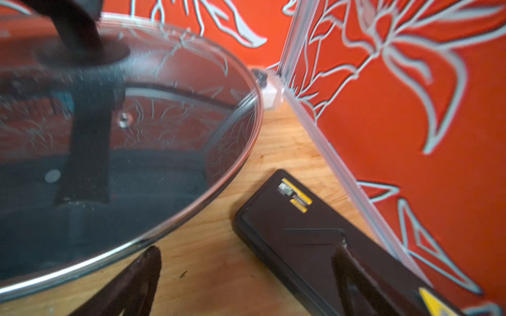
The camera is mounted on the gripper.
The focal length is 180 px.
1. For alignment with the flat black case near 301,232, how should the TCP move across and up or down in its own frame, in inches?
right 2.0 in; down 2.1 in
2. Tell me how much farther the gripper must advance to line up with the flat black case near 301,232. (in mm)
about 61 mm
